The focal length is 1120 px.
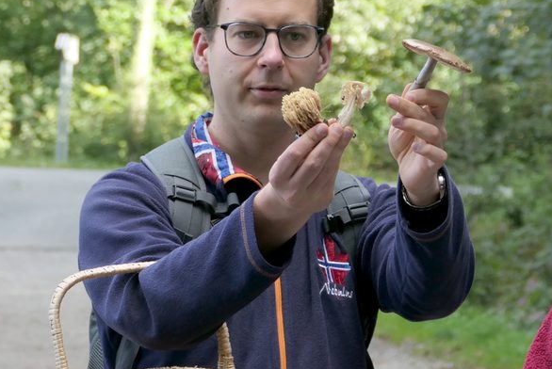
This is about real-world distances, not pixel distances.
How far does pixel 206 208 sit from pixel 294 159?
0.51 meters

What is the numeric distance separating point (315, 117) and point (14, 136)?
97.3 feet

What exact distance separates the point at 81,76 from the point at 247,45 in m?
29.3

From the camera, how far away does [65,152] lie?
27.0m

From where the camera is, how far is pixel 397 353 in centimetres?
858

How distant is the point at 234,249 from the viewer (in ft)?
7.00

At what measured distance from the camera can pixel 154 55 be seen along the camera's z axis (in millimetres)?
30901

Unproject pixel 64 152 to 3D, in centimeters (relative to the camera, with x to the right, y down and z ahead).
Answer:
(-508, -78, 2699)

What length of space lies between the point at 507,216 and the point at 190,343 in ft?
26.4

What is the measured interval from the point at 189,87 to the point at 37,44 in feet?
16.0

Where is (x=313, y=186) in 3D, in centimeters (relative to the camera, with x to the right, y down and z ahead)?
(7, 0, 210)

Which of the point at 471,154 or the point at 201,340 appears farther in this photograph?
the point at 471,154

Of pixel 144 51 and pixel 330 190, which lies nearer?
pixel 330 190

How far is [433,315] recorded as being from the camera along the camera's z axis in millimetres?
2618

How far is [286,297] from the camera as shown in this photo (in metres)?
2.50

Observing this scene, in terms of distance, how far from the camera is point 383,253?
2574mm

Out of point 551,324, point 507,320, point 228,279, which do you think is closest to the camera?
point 228,279

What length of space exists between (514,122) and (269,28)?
296 inches

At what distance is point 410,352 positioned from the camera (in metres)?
8.59

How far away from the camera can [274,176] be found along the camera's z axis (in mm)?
2102

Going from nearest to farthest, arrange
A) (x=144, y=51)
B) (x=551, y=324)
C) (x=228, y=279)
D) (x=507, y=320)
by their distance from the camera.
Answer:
(x=228, y=279), (x=551, y=324), (x=507, y=320), (x=144, y=51)

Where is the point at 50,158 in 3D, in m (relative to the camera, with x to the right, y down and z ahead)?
(-5.69, -0.65, 28.37)

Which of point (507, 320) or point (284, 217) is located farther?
point (507, 320)
